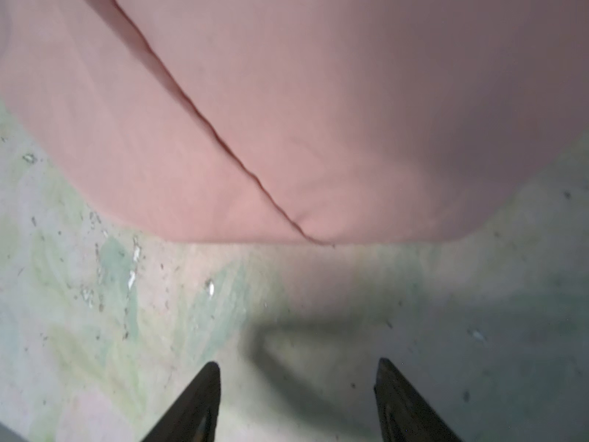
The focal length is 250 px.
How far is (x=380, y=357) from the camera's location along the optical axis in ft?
0.312

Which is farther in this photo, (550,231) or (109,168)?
(109,168)

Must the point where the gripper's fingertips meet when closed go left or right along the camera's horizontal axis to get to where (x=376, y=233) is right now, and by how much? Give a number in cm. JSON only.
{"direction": "right", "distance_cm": 3.1}

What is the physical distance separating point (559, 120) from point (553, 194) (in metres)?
0.023

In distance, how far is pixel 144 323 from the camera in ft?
0.373

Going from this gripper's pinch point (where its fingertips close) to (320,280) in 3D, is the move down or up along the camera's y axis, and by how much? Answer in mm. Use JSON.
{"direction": "up", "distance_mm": 31}

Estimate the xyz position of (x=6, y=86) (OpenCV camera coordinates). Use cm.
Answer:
(-13.0, -5.7, 11.4)

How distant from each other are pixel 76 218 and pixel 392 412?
0.497 ft

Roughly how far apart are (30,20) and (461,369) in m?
0.205

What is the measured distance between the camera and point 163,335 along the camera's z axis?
0.112 meters

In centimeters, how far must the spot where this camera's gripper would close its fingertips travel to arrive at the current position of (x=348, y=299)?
3.4

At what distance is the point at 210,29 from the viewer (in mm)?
81

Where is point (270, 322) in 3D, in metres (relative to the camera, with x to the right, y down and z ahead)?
(-0.010, 0.039, 0.102)

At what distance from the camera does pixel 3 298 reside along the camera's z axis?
129 mm

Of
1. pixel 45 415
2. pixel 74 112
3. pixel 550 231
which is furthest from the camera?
pixel 45 415

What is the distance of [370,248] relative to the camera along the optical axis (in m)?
0.094

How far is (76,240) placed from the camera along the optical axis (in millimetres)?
119

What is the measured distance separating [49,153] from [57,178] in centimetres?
1.1

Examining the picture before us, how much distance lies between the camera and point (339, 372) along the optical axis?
0.320 ft

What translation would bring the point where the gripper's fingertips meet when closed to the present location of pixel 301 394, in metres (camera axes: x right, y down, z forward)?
(0.004, 0.013, 0.008)

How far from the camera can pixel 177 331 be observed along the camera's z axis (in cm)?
11.1

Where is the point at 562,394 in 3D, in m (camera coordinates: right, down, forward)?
(0.093, 0.056, 0.084)

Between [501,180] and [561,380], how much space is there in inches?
2.68

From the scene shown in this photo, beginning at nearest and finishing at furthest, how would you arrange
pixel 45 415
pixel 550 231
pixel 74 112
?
pixel 550 231, pixel 74 112, pixel 45 415

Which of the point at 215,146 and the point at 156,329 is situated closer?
the point at 215,146

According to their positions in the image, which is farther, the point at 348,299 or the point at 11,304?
the point at 11,304
